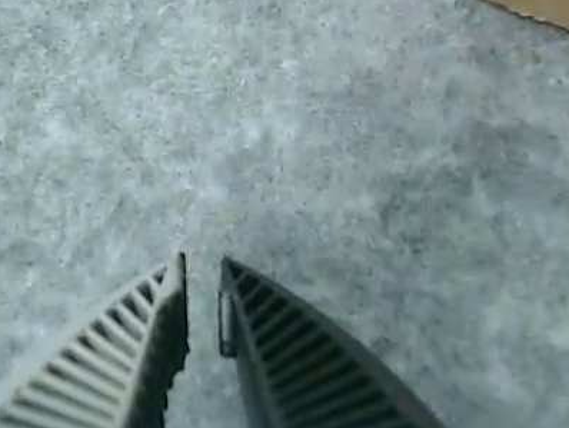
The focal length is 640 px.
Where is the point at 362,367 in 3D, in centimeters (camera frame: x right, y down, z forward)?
(1.1, 2.3, 9.7)

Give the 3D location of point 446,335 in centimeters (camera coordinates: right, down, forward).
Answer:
(3.9, 2.9, 15.7)

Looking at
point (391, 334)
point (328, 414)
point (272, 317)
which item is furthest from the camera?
point (391, 334)

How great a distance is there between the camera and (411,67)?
0.586 feet

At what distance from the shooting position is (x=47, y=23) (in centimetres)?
17.8

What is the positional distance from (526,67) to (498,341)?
3.00 inches

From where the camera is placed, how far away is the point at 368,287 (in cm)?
16.0

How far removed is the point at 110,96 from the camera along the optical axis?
0.172 metres

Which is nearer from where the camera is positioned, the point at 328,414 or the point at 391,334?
the point at 328,414

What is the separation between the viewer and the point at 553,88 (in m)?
0.179

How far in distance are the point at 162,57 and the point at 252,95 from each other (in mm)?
28

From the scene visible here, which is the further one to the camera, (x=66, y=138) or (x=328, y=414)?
(x=66, y=138)

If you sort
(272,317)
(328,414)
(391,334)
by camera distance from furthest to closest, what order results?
(391,334)
(272,317)
(328,414)

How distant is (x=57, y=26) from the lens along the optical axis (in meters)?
0.178

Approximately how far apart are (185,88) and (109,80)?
0.021 metres

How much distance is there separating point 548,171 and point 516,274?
0.098 feet

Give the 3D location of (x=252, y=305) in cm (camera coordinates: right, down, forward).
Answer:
(-0.6, 1.7, 11.8)

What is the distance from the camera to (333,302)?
159 millimetres

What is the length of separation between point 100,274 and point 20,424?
7.5 cm

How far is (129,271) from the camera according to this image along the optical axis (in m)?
0.158

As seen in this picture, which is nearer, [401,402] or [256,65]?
[401,402]

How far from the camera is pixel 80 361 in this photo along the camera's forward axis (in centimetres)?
9.6
